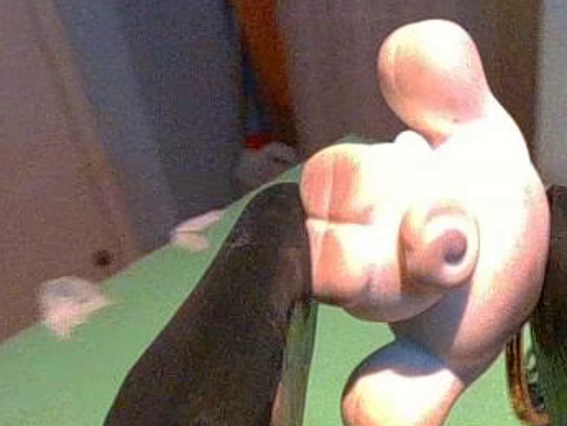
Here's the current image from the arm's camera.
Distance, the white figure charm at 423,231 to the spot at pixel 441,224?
0.002 meters
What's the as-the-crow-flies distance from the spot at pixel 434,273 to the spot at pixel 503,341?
0.017 meters
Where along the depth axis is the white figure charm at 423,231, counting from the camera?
0.080 meters
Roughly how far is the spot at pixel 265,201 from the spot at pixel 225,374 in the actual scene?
0.033 meters
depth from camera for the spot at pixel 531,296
0.085 meters
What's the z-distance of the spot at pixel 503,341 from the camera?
0.087 meters
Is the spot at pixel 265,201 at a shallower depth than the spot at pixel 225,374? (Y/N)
N
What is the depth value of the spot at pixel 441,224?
0.080 meters
